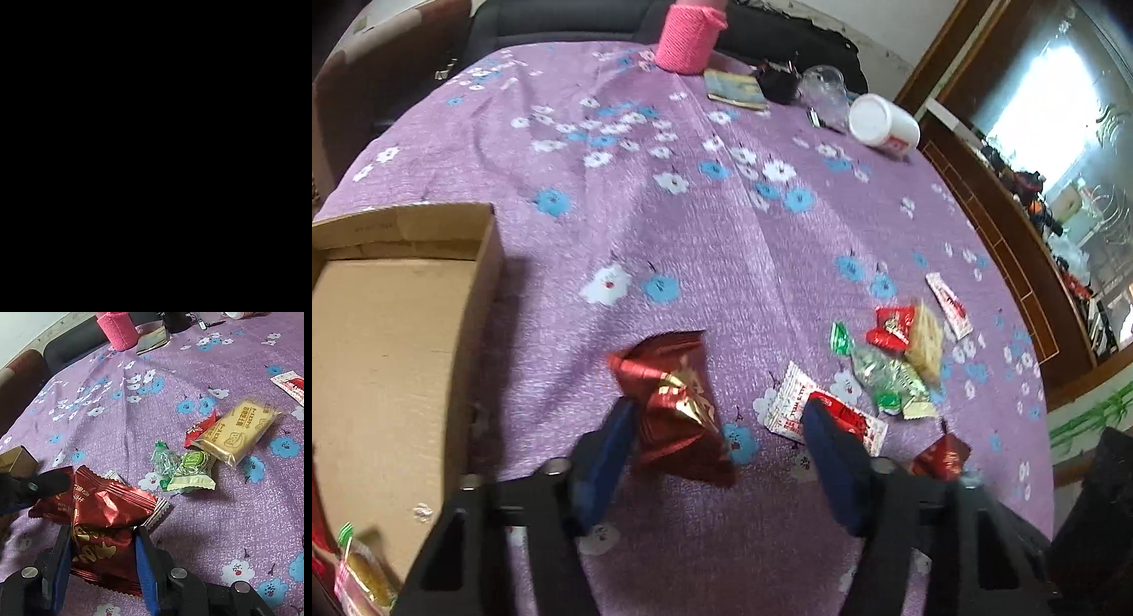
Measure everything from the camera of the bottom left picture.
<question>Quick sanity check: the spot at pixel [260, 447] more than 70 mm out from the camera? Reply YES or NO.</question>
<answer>YES</answer>
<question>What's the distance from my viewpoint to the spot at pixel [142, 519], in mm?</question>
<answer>Close to 113 mm.</answer>
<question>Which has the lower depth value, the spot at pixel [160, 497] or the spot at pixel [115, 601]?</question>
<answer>The closer one is the spot at pixel [115, 601].</answer>
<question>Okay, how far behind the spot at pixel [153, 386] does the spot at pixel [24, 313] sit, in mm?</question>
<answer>1002 mm behind.</answer>
